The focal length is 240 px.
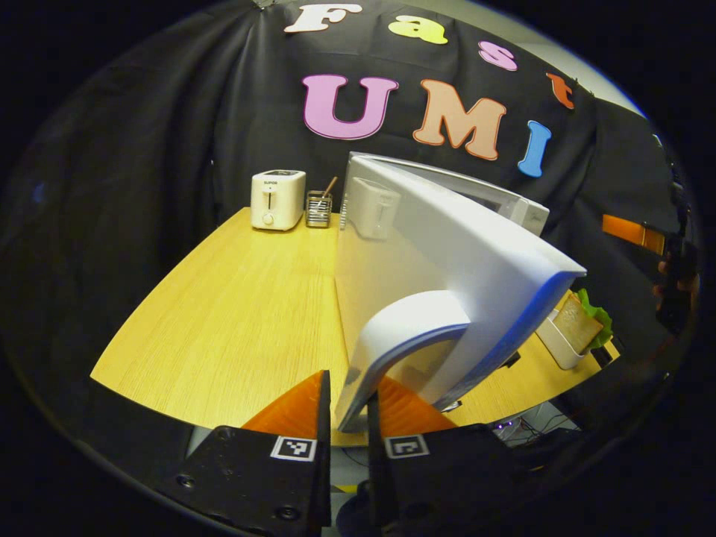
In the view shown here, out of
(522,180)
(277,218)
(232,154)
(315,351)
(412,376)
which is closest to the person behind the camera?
(412,376)

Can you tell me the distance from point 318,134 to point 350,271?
63.7 centimetres

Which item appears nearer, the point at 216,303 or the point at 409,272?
the point at 409,272

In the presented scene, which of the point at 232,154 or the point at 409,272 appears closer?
the point at 409,272

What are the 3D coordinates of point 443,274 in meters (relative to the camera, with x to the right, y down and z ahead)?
(0.041, 0.003, 0.108)

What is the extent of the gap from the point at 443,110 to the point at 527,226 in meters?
0.566

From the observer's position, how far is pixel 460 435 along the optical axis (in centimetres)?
6.1

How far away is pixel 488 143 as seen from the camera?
0.665 metres

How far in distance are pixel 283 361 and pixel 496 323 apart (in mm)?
253

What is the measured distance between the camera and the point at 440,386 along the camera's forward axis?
98mm

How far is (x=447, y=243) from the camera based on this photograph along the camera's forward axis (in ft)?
0.349

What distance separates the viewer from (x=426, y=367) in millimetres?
111

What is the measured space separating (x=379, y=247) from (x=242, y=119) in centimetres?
77.9

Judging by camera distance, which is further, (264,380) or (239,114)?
(239,114)

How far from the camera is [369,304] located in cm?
21.3

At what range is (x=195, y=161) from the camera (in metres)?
0.556

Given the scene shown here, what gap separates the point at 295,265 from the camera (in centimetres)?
45.5

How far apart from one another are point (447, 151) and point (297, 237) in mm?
609

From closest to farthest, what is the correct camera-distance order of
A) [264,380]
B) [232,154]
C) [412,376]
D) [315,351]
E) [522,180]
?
[412,376] → [264,380] → [315,351] → [232,154] → [522,180]

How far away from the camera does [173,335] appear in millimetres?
240

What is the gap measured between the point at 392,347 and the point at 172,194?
76.0 centimetres

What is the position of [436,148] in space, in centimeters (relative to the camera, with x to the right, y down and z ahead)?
(27.5, -46.6, 69.3)

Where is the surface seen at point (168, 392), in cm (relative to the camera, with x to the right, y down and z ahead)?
(-21.1, 15.8, 16.6)
